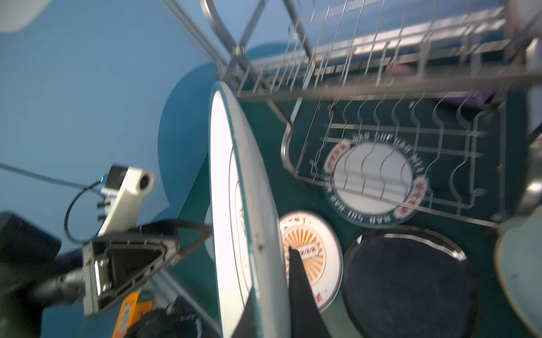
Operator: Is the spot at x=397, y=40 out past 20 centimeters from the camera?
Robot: yes
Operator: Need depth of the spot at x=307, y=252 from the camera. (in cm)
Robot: 40.9 centimeters
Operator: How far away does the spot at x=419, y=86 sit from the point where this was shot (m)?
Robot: 0.113 meters
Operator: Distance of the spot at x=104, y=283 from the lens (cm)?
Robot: 19.6 centimeters
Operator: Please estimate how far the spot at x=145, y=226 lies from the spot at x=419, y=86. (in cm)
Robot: 32.8 centimeters
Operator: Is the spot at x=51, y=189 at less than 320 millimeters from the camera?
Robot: no
